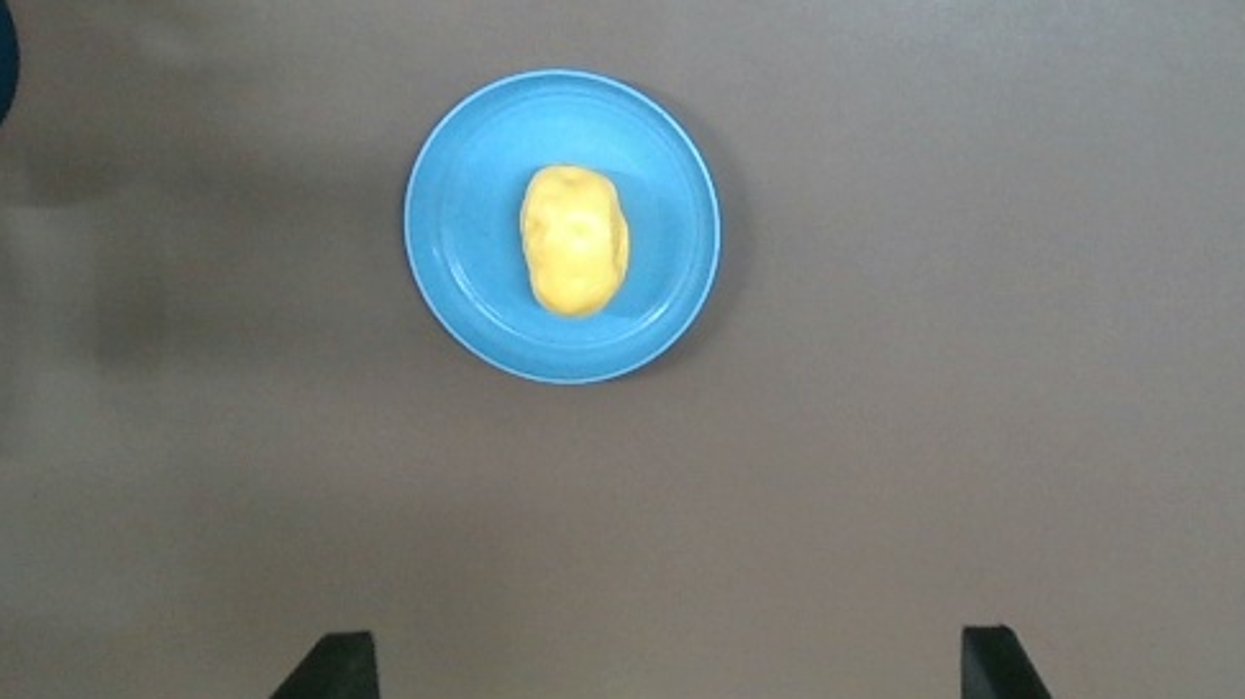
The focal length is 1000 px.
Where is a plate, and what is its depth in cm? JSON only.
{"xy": [462, 295], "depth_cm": 64.4}
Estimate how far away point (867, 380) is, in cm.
65.3
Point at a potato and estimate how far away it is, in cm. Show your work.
Pixel: (577, 241)
Edge pixels: (575, 165), (575, 316)
Span in pixels = 316 - 165 = 151 px
True span ≈ 9.2 cm
Depth = focal length · true span / span in pixels = 1000 · 9.2 / 151 = 60.9 cm
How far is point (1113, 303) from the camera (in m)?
0.636
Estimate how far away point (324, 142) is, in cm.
63.1
